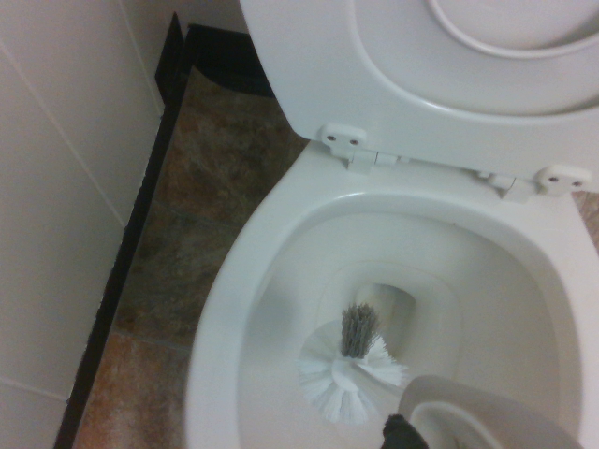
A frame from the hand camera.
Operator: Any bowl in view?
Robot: Yep
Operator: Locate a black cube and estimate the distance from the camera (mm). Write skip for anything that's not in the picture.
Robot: skip
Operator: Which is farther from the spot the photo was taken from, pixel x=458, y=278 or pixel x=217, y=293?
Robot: Depth comparison of pixel x=458, y=278 and pixel x=217, y=293: the farther is pixel x=458, y=278.
